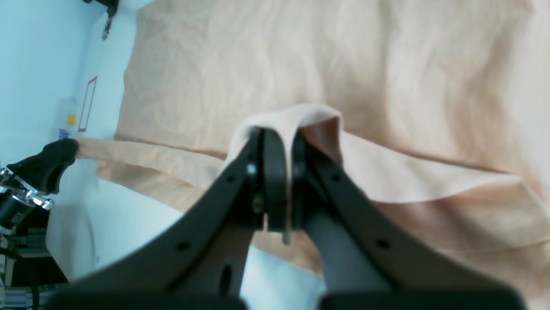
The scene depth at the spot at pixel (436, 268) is 51 mm.
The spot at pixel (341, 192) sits 75 mm from the camera.
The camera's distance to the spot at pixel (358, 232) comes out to 61 mm.
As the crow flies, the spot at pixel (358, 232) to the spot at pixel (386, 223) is 9 mm.
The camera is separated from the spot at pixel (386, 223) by 64 mm.
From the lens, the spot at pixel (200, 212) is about 71 mm away.
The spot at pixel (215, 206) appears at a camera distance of 72 mm.
